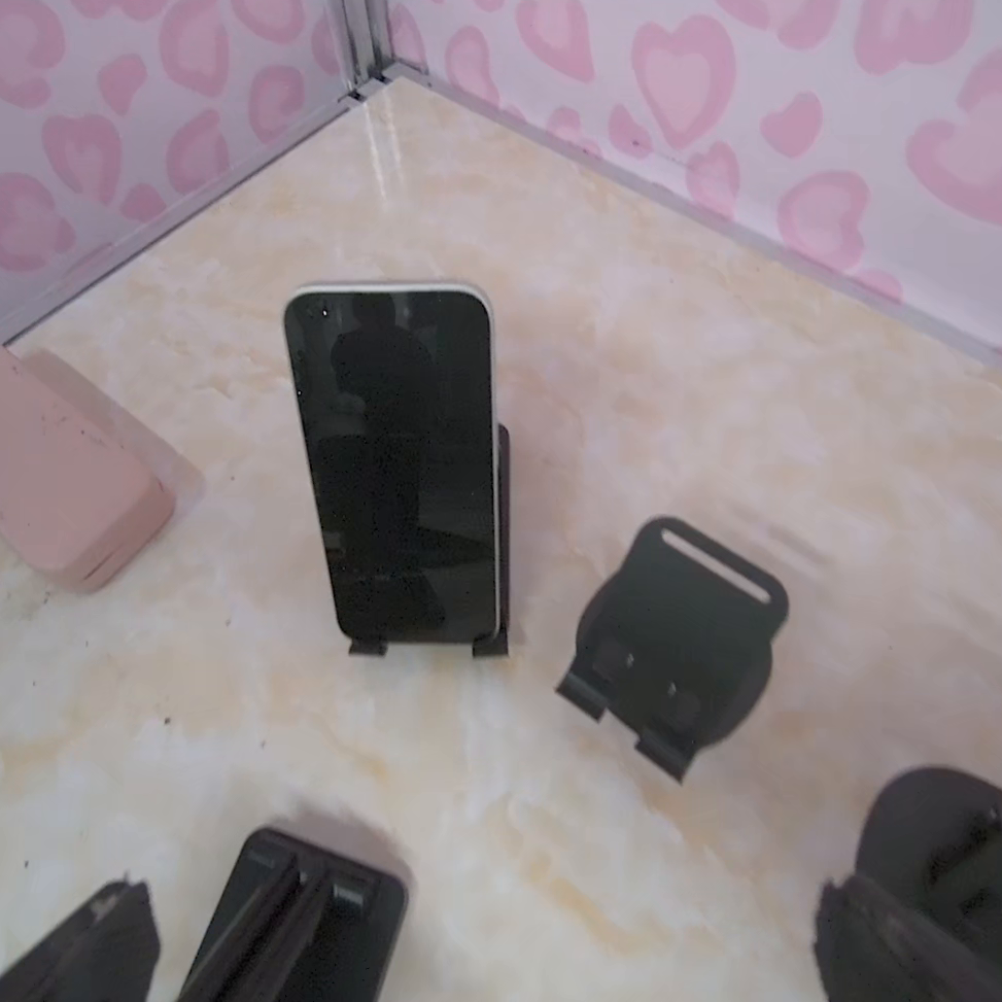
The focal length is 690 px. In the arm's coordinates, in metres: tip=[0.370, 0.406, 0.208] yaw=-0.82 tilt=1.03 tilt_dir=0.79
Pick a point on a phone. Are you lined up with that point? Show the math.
Phone: pixel (386, 348)
Going straight down, the gripper lands at: (512, 960)
Gap right in the picture ≈ -0.033 m
Gap up in the picture ≈ 0.164 m
Picture right, in the arm's axes = (cos(yaw), sin(yaw)) = (cos(-0.82), sin(-0.82)) = (0.682, -0.731)
Picture up, in the arm's axes = (-sin(yaw), cos(yaw)) = (0.731, 0.682)
Move = gap right × picture right + gap up × picture up = -0.033 × (0.682, -0.731) + 0.164 × (0.731, 0.682) = (0.097, 0.136) m
New position = tip + move = (0.370, 0.406) + (0.097, 0.136) = (0.467, 0.542) m
Distance to move = √(0.097² + 0.136²) = 0.167 m
Lined up (within 0.02 m)? 0.167 ≥ 0.02, so no
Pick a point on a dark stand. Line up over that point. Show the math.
Dark stand: pixel (675, 631)
Going straight down, the gripper lands at: (512, 960)
Gap right in the picture ≈ 0.065 m
Gap up in the picture ≈ 0.096 m
Picture right, in the arm's axes = (cos(yaw), sin(yaw)) = (cos(-0.82), sin(-0.82)) = (0.682, -0.731)
Picture up, in the arm's axes = (-sin(yaw), cos(yaw)) = (0.731, 0.682)
Move = gap right × picture right + gap up × picture up = 0.065 × (0.682, -0.731) + 0.096 × (0.731, 0.682) = (0.115, 0.018) m
New position = tip + move = (0.370, 0.406) + (0.115, 0.018) = (0.485, 0.424) m
Distance to move = √(0.115² + 0.018²) = 0.116 m
Already lined up (within 0.02 m)? 0.116 ≥ 0.02, so no
